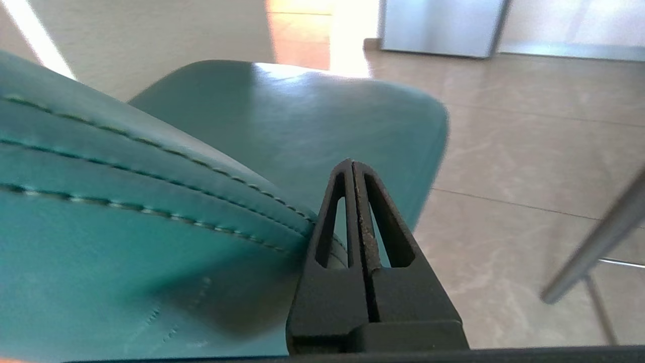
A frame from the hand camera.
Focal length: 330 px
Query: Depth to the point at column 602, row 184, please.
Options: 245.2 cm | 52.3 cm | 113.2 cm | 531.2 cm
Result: 113.2 cm
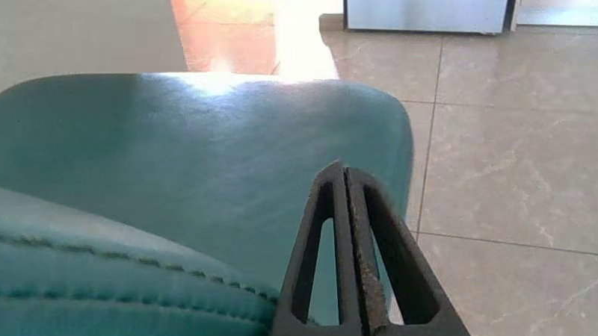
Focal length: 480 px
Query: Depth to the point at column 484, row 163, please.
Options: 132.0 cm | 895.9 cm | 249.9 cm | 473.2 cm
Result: 132.0 cm
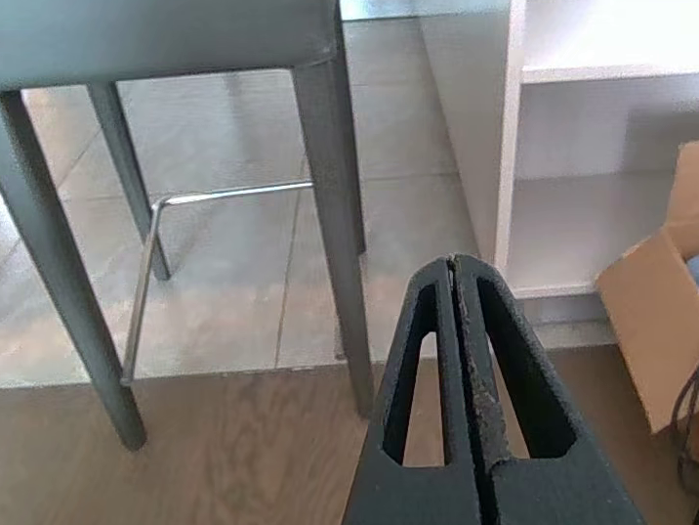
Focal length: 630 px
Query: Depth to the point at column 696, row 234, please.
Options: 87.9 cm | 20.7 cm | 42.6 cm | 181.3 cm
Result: 87.9 cm
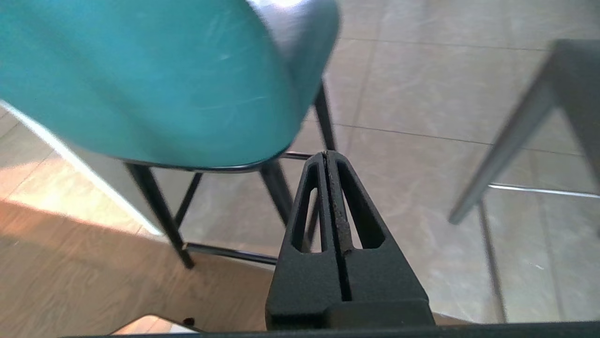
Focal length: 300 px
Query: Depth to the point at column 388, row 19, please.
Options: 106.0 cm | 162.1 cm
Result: 162.1 cm
